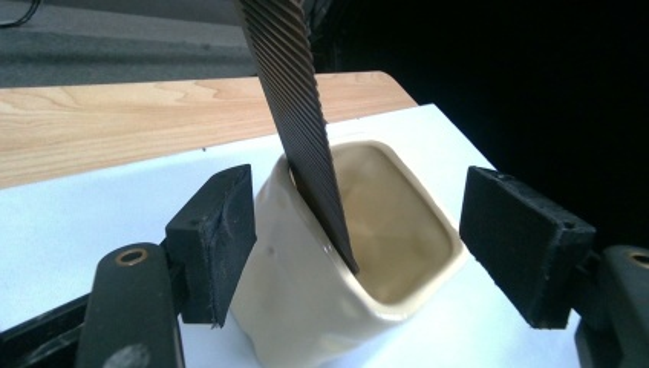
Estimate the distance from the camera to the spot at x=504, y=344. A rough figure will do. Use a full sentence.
In camera coordinates, the spot at x=504, y=344 has a depth of 29 cm.
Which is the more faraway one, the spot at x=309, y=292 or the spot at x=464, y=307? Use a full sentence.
Between the spot at x=464, y=307 and the spot at x=309, y=292, the one that lies farther from the camera is the spot at x=464, y=307.
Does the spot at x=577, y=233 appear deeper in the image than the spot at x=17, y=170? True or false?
False
